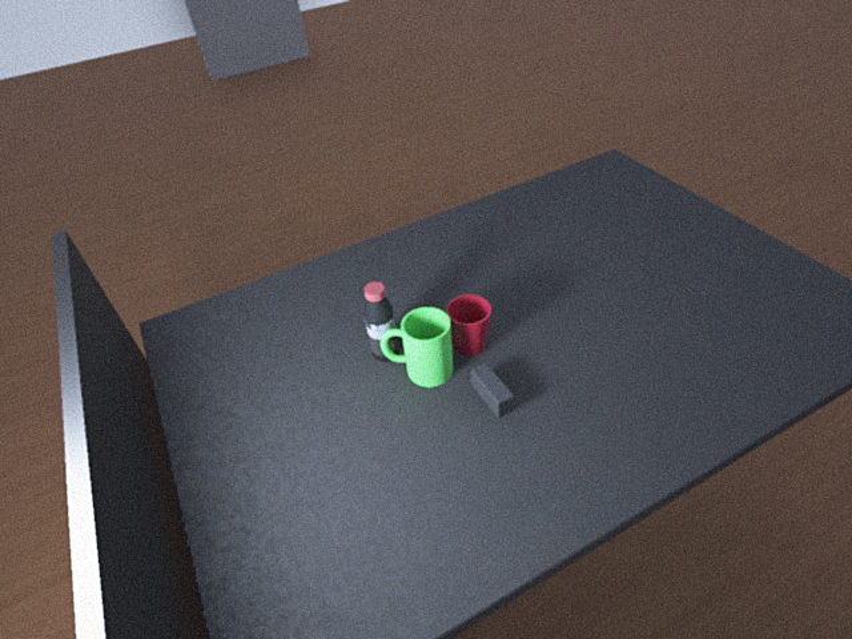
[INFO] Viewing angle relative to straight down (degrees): 46
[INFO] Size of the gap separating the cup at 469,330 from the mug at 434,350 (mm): 9
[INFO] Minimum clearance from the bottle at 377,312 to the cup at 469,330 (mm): 82
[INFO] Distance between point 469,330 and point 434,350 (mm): 72
